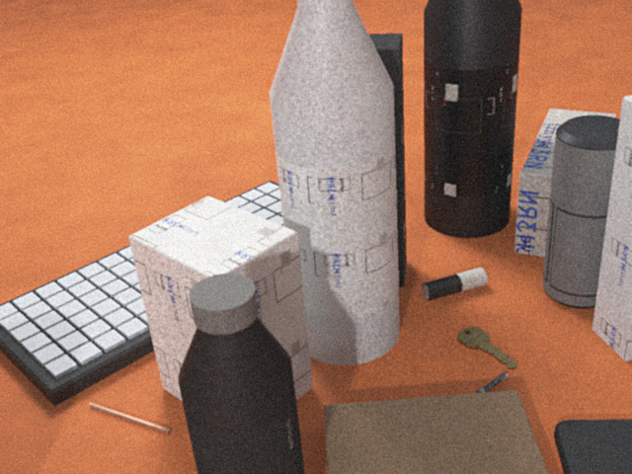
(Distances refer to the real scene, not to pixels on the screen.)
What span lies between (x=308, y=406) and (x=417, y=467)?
102mm

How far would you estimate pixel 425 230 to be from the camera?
0.684 metres

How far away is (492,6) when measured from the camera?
573 millimetres

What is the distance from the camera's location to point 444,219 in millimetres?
668

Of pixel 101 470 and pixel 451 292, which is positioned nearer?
pixel 101 470

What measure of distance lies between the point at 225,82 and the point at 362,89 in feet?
2.166

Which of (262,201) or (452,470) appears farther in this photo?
(262,201)

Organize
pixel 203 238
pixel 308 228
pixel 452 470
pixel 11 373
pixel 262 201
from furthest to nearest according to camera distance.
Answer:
pixel 262 201
pixel 11 373
pixel 308 228
pixel 203 238
pixel 452 470

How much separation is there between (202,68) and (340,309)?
28.07 inches

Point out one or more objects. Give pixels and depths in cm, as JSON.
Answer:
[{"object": "bottle", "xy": [238, 385], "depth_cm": 35.0}, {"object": "can", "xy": [579, 208], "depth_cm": 52.7}, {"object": "key", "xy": [482, 343], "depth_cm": 54.0}, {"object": "battery", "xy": [453, 283], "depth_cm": 58.9}]

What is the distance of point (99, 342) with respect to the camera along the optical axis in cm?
55.0

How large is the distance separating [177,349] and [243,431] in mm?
141

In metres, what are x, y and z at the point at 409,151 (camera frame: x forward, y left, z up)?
(0.830, -0.100, 0.092)

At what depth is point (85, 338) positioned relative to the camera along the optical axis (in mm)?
556

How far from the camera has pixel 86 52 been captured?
125.1 cm

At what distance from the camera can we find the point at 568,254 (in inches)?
21.58

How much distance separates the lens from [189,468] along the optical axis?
464mm

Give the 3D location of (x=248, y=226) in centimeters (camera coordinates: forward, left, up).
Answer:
(46.5, 4.1, 0.6)
